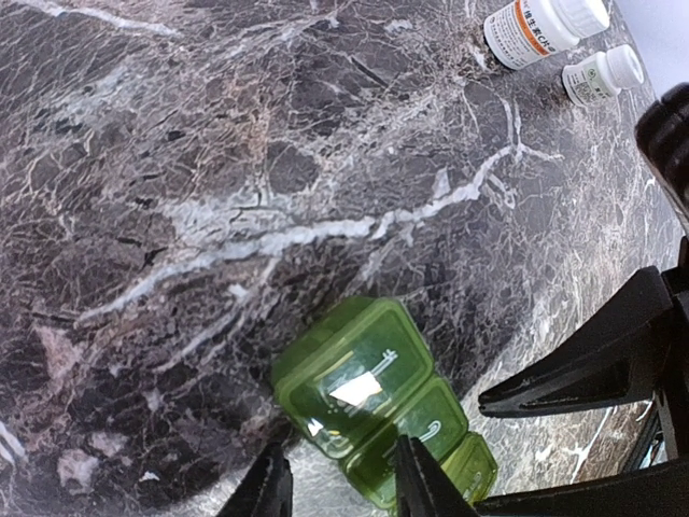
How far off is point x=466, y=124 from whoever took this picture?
Roughly 14 cm.

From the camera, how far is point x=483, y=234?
The depth is 14 cm.

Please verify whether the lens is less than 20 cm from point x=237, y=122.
Yes

